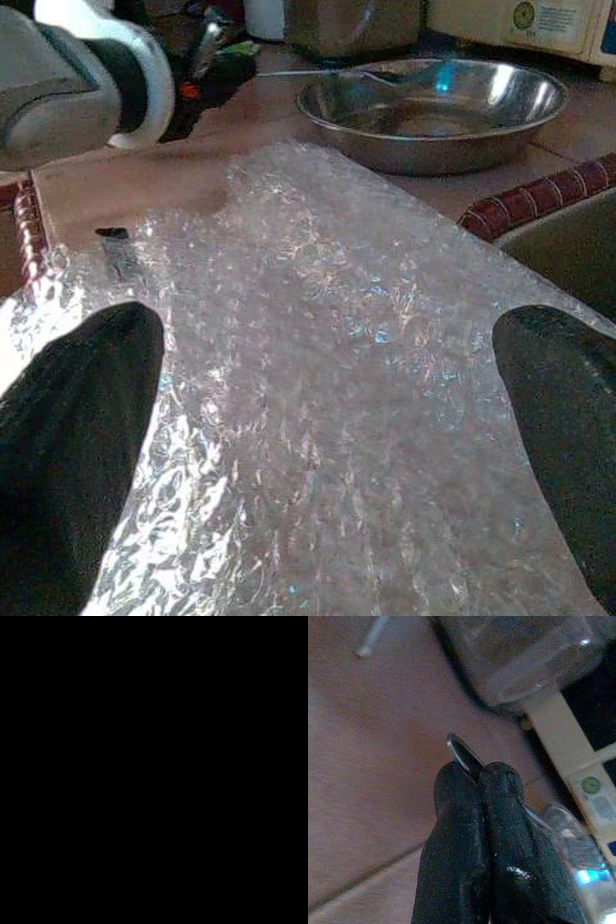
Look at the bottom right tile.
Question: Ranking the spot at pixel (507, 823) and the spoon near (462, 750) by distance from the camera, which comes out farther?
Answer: The spoon near (462, 750)

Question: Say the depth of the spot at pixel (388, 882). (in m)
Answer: 0.10 metres

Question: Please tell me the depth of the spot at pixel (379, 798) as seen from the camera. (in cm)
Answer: 11 centimetres

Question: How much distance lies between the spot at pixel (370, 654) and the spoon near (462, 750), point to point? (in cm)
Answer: 8 centimetres

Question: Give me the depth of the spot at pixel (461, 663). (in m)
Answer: 0.23 metres

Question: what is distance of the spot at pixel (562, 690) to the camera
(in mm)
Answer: 288 millimetres

